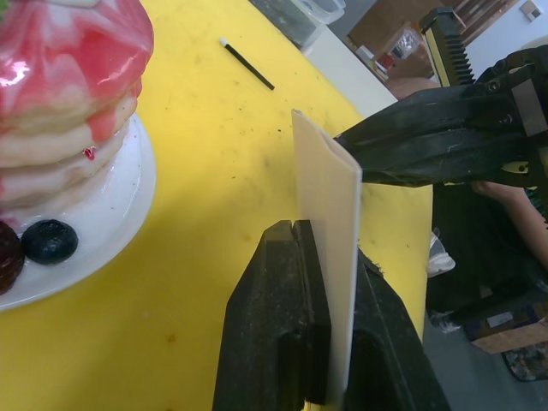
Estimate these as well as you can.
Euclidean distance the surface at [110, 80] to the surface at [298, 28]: 0.320 meters
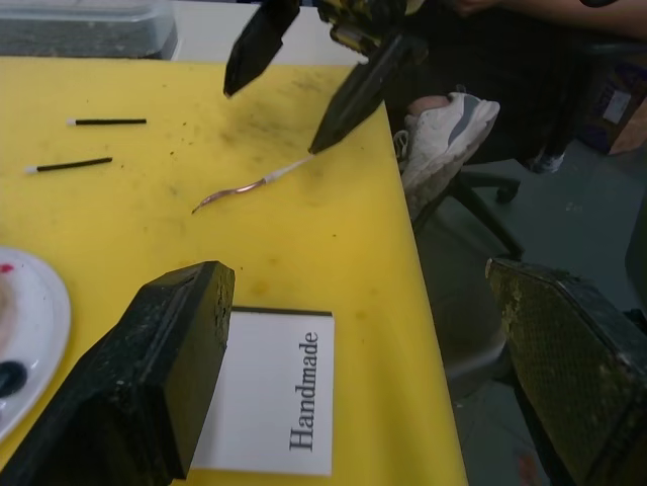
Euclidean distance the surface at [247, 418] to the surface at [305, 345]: 0.037 meters
